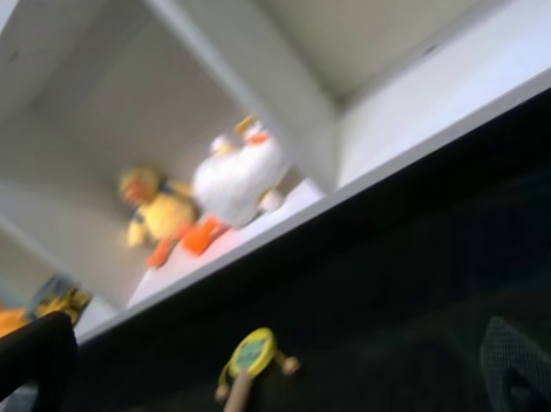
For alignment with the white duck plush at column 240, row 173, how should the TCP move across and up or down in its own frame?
2.1cm left; 6.7cm down
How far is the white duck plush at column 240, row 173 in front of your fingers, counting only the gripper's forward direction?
approx. 24.8cm
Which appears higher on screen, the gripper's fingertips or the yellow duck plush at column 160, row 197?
the yellow duck plush at column 160, row 197
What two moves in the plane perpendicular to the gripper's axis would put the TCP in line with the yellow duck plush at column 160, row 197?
13.5cm left; 15.5cm down
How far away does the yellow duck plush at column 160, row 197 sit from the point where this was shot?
approx. 50.0cm
